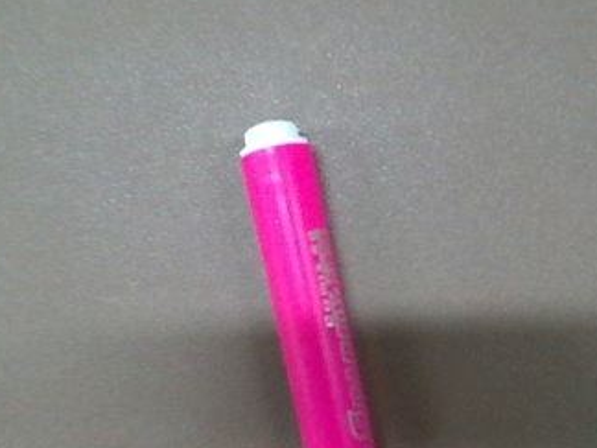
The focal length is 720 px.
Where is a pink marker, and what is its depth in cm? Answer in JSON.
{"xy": [279, 163], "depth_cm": 14.6}
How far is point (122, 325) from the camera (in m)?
0.160
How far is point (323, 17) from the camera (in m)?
0.151
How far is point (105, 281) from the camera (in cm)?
15.9
